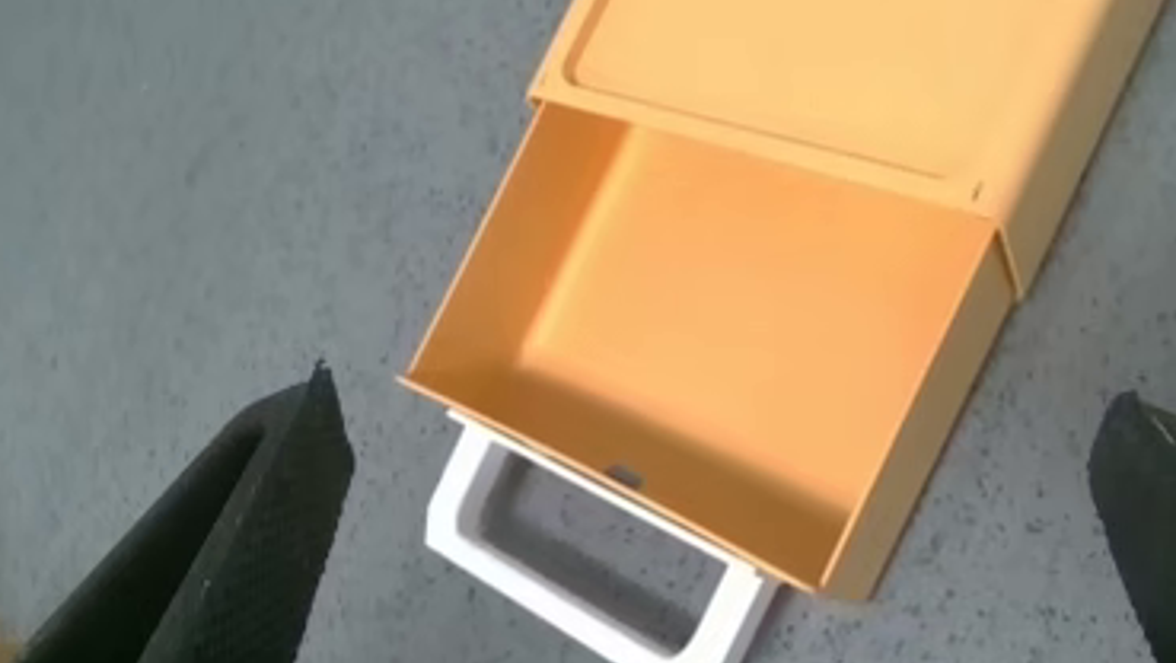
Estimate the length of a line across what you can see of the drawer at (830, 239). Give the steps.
True size ≈ 20.4 cm
Endpoints: (531, 98), (1004, 321)
Apparent size = √((1004 − 531)² + (321 − 98)²) = 523 px
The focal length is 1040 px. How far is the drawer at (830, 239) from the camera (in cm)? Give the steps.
Distance = focal length × true size ÷ apparent size = 1040 × 20.4 ÷ 523 = 40.6 cm
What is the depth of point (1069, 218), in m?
0.380
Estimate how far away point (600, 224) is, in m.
0.461
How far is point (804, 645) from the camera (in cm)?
38.7
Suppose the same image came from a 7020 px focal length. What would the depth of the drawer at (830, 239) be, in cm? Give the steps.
Distance = focal length × true size ÷ apparent size = 7020 × 20.4 ÷ 523 = 273.8 cm
